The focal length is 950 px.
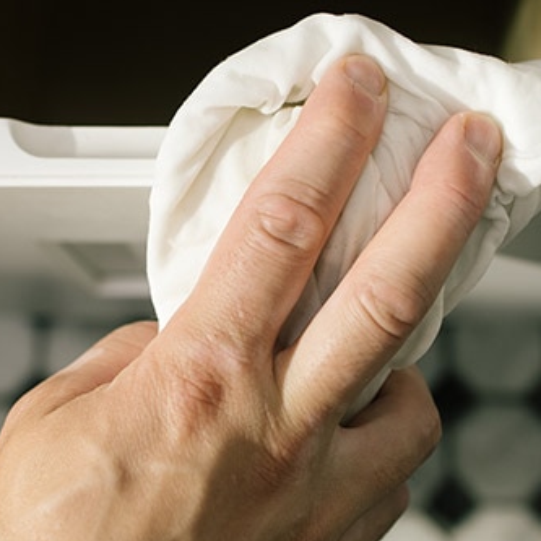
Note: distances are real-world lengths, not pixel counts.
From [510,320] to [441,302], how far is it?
0.44m

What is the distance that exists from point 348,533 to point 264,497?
0.28 feet

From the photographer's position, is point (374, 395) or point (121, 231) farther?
point (121, 231)

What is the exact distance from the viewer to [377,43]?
0.34 meters

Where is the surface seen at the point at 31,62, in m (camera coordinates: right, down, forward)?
(-0.15, -0.13, 0.61)

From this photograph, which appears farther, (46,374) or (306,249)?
(46,374)

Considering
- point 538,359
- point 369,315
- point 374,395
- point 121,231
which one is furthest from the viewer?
point 538,359

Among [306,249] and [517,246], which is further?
[517,246]

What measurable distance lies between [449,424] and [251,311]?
1.77 ft

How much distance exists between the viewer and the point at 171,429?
1.07 feet

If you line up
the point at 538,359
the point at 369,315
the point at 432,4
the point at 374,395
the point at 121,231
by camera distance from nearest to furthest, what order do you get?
the point at 369,315 < the point at 374,395 < the point at 121,231 < the point at 432,4 < the point at 538,359

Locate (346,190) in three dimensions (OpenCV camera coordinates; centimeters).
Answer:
(3, -3, 33)

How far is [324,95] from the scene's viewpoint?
327 mm

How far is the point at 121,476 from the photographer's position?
0.33 meters

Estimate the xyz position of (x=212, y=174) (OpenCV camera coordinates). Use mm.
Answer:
(-22, -36, 354)

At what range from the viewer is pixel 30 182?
39 cm

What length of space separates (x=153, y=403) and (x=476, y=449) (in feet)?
1.81

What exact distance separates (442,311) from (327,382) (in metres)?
0.06

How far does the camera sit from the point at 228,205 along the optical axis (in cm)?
35

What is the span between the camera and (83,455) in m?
0.33

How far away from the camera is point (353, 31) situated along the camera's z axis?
0.34 m

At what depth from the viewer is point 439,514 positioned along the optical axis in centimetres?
82

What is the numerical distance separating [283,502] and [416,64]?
165 mm
